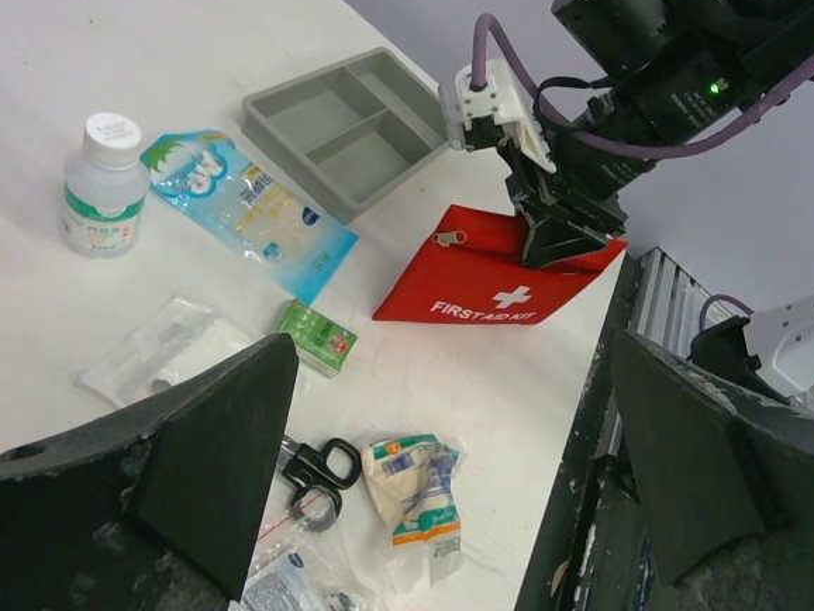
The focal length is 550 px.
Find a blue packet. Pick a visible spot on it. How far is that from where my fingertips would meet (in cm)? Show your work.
Where the fingertips would meet: at (450, 343), depth ≈ 14.9 cm
Blue packet: at (202, 173), depth ≈ 43.2 cm
Forward = object depth - fingertip depth = 43.2 - 14.9 = 28.3 cm
Right of the fingertips ≈ -20.1 cm
Down from the fingertips ≈ -9.7 cm
Total distance = √(forward² + right² + down²) = √(28.3² + (-20.1)² + (-9.7)²) = 36.0 cm
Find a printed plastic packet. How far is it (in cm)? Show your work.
Position in the image: (409, 470)
Edges: (405, 437), (440, 579)
Apparent size = √((440 - 405)² + (579 - 437)²) = 146 px
Actual size ≈ 9.6 cm
Depth = focal length · actual size / apparent size = 550 · 9.6 / 146 = 36.2 cm
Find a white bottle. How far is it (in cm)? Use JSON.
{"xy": [107, 180], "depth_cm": 32.3}
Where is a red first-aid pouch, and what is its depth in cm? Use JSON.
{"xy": [465, 279], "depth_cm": 43.3}
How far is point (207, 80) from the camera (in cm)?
51.2
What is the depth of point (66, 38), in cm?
45.2
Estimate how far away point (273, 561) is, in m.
0.326
